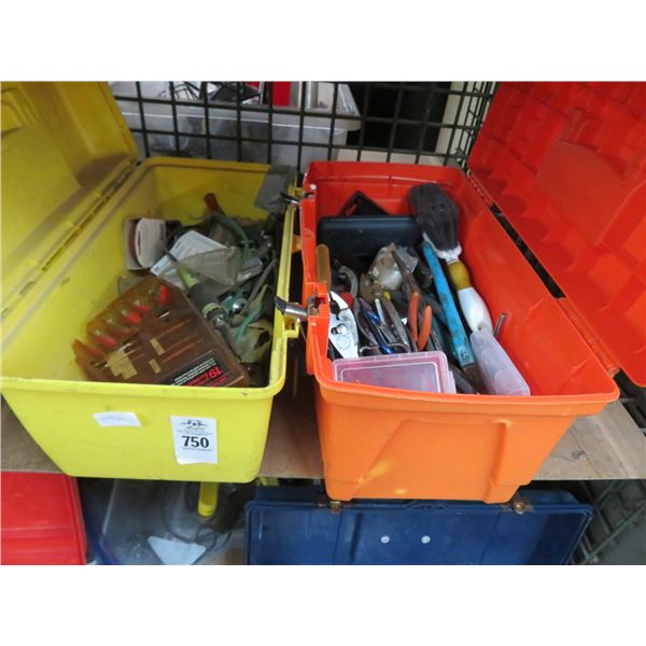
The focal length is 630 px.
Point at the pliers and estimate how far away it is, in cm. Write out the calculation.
Location: (415, 307)
Edges: (394, 250), (425, 348)
Span in pixels = sqrt((425 - 394)^2 + (348 - 250)^2) = 103 px
Actual span ≈ 11.0 cm
Distance from the camera = focal length * actual span / span in pixels = 630 * 11.0 / 103 = 67.3 cm
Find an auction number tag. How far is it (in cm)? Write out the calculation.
Location: (195, 439)
Edges: (176, 416), (211, 463)
Span in pixels = sqrt((211 - 176)^2 + (463 - 416)^2) = 59 px
Actual span ≈ 5.3 cm
Distance from the camera = focal length * actual span / span in pixels = 630 * 5.3 / 59 = 56.6 cm
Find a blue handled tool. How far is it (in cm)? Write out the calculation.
Location: (452, 318)
Edges: (424, 236), (477, 389)
Span in pixels = sqrt((477 - 424)^2 + (389 - 236)^2) = 162 px
Actual span ≈ 17.9 cm
Distance from the camera = focal length * actual span / span in pixels = 630 * 17.9 / 162 = 69.6 cm
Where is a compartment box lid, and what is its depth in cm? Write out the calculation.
Location: (410, 529)
Edges: (246, 529), (585, 529)
Span in pixels = 585 - 246 = 339 px
Actual span ≈ 40.0 cm
Distance from the camera = focal length * actual span / span in pixels = 630 * 40.0 / 339 = 74.3 cm
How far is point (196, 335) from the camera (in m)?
0.638
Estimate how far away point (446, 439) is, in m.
0.555
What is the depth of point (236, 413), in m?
0.543
